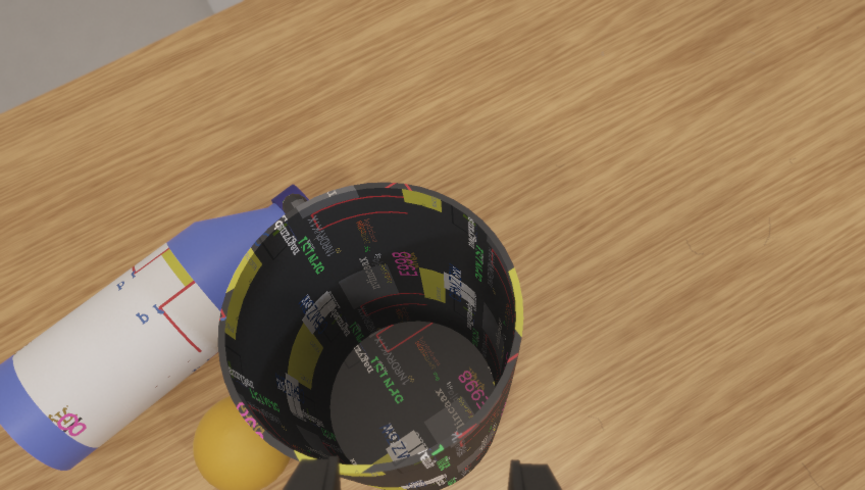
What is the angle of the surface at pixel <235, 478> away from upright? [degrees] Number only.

35

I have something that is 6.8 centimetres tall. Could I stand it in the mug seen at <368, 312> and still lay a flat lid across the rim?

yes

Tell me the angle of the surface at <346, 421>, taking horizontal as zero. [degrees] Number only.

0

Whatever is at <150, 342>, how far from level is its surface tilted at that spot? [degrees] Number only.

42

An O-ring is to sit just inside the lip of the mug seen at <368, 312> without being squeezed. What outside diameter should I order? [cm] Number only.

9.4

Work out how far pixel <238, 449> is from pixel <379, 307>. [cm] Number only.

8.6

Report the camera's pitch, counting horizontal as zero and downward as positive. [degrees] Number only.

62

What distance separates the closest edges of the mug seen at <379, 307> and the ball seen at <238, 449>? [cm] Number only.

1.2

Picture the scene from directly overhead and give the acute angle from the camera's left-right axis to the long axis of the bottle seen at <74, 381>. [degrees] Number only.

41

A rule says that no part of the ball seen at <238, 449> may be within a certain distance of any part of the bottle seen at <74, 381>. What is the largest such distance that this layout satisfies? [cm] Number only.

2.3

